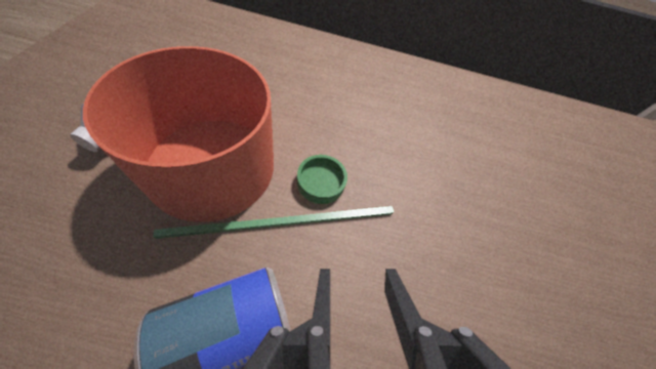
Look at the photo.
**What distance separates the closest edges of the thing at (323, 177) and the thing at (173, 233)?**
1.6 centimetres

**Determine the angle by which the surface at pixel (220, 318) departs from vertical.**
85 deg

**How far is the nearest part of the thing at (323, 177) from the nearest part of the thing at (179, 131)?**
3.4 centimetres

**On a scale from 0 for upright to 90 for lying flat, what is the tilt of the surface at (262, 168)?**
1 deg

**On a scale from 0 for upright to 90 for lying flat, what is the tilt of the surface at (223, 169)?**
0 deg

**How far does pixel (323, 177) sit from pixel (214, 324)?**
21.9 centimetres

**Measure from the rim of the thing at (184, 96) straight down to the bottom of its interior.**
11.4 centimetres

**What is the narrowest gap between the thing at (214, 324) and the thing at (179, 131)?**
8.4 centimetres

